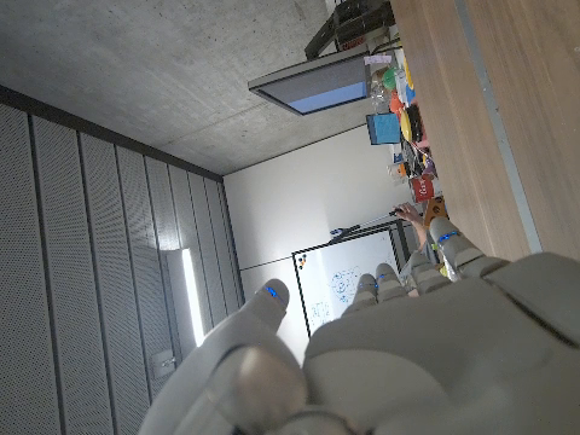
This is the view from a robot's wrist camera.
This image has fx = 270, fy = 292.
> Depth reading at pixel column 199, row 297?
A. 1.01m
B. 2.04m
B
> Please tell me the depth of pixel column 121, row 348 as seen from the camera.
A. 0.19m
B. 0.38m
C. 0.74m
D. 1.46m
D
> Could you estimate how far pixel column 158, row 40 is from the camera?
A. 1.24m
B. 0.36m
C. 0.67m
A
> How far into the scene is pixel column 112, row 344, counting from the camera?
A. 7.60m
B. 2.49m
C. 4.35m
D. 1.43m
D
> Is pixel column 226, row 259 or is pixel column 424, row 57 the farther one from the camera?
A. pixel column 424, row 57
B. pixel column 226, row 259
B
> depth from camera for pixel column 480, row 131
A. 0.26m
B. 0.13m
A
> Kindly provide the distance between pixel column 424, row 57 and pixel column 199, row 297.
A. 5.89m
B. 2.01m
C. 1.18m
D. 3.45m
B
